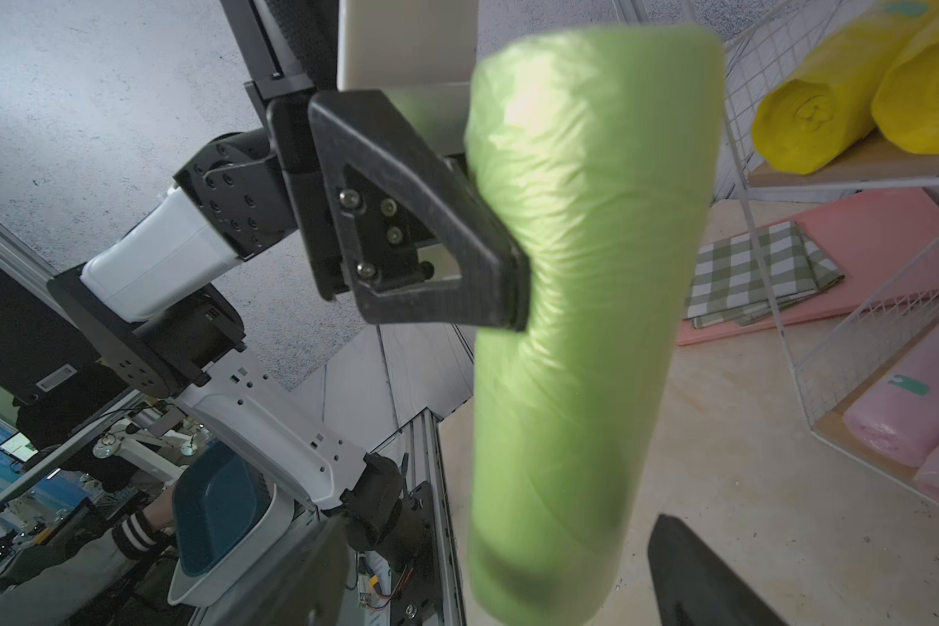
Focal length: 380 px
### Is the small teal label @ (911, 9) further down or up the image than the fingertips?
Up

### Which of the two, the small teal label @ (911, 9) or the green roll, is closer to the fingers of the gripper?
The green roll

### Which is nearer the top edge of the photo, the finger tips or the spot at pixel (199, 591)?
The finger tips

